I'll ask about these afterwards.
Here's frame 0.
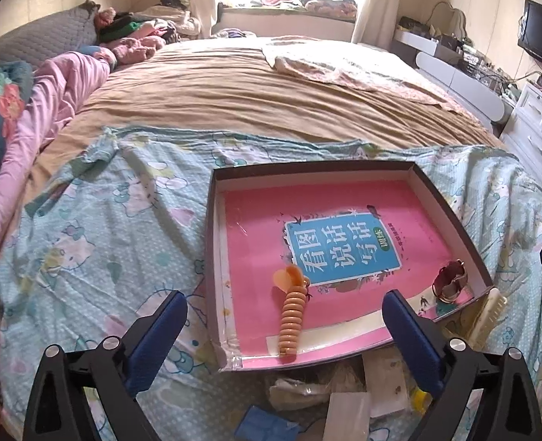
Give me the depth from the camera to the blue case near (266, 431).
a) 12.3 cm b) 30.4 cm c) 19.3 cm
a
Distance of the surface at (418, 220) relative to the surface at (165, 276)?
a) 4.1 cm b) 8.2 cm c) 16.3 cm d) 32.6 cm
d
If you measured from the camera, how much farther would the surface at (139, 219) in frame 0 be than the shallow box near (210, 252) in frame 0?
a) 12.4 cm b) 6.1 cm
b
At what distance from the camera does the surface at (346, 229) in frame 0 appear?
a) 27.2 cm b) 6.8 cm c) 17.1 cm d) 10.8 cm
a
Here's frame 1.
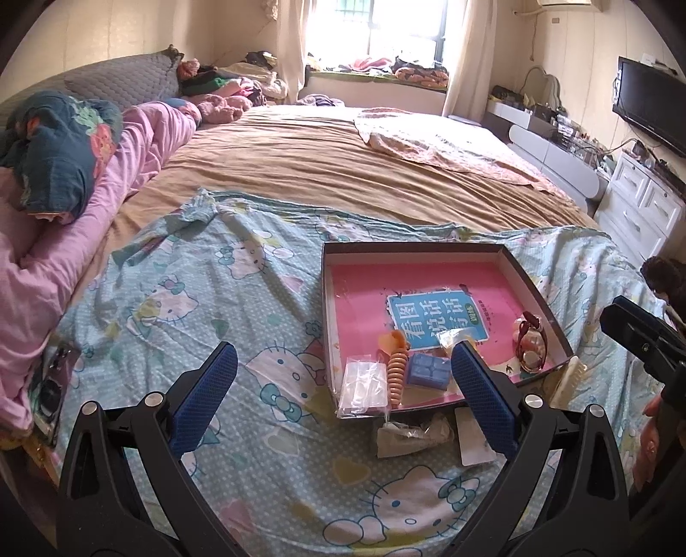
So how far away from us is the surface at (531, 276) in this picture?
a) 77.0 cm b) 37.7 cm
b
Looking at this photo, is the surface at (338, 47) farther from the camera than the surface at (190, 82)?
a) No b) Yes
b
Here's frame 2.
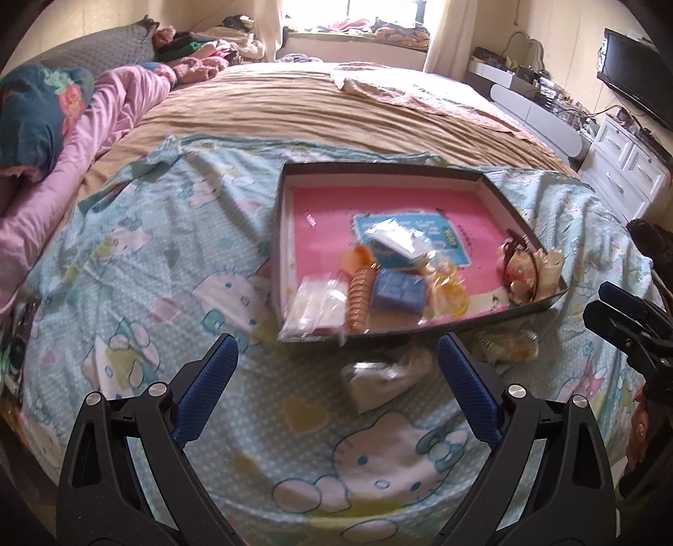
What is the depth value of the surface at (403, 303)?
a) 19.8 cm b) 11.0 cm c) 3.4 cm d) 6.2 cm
a
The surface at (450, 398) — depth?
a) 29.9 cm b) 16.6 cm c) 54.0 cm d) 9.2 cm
b
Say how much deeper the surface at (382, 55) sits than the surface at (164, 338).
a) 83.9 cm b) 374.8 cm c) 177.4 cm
c
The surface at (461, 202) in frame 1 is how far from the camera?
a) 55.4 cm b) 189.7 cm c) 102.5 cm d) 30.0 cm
a
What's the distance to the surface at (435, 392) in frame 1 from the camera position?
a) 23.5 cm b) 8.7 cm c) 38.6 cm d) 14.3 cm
a
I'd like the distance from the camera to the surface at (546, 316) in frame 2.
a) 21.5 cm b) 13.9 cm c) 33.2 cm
a
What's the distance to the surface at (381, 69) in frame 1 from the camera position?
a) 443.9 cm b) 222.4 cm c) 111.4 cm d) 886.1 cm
b
